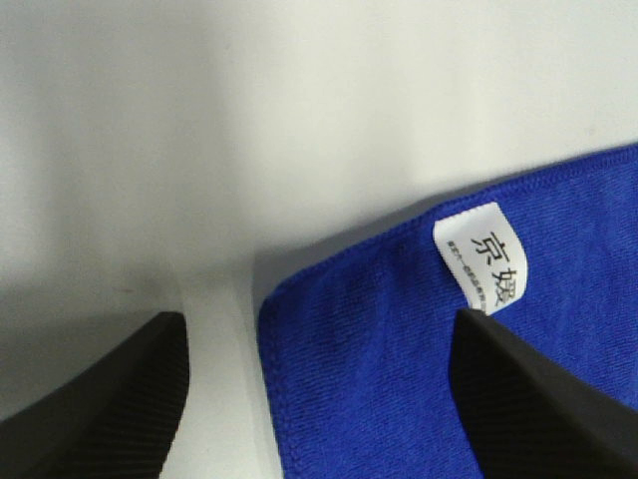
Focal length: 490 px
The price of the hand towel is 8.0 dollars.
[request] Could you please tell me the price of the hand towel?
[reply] 8.0 dollars
[request] please estimate depth for pixel column 165, row 234
[reply] approximately 12.0 centimetres
[request] What distance is the tag @ column 483, row 255 from the camera at?
[reply] approximately 15.1 centimetres
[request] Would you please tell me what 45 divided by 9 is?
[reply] 5
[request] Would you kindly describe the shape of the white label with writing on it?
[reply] It is roughly rectangular with rounded corners.
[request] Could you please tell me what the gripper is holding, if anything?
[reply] Nothing that can be seen
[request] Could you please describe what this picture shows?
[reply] A blue cloth with a white label bearing dark characters lies on a pale surface, with two dark, blurry gripper fingertips at the bottom of the view.
